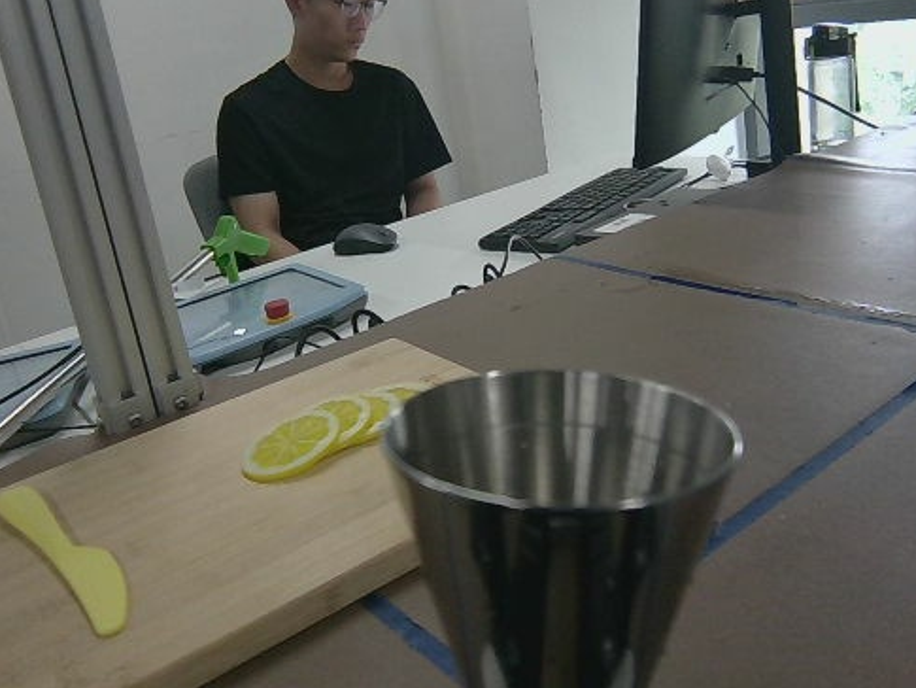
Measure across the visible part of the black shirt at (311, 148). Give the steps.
Actual size ≈ 48.5 cm
Edges: (220, 178), (427, 112)
Size in the image = √((427 − 220)² + (178 − 112)²) = 217 px
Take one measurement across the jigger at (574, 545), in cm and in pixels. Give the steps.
Actual size ≈ 3.6 cm
Edges: (418, 545), (703, 545)
Size in the image = 703 − 418 = 285 px
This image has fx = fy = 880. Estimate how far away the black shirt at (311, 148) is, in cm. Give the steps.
Distance from the camera = focal length × actual size / size in the image = 880 × 48.5 / 217 = 196.7 cm
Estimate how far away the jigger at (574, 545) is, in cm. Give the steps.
Distance from the camera = focal length × actual size / size in the image = 880 × 3.6 / 285 = 11.1 cm
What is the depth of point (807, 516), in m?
0.409
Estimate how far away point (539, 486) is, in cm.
14.0
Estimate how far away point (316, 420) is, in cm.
52.0
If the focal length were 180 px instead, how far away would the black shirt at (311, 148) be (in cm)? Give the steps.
Distance from the camera = focal length × actual size / size in the image = 180 × 48.5 / 217 = 40.2 cm
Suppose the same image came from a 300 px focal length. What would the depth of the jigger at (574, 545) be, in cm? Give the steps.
Distance from the camera = focal length × actual size / size in the image = 300 × 3.6 / 285 = 3.8 cm
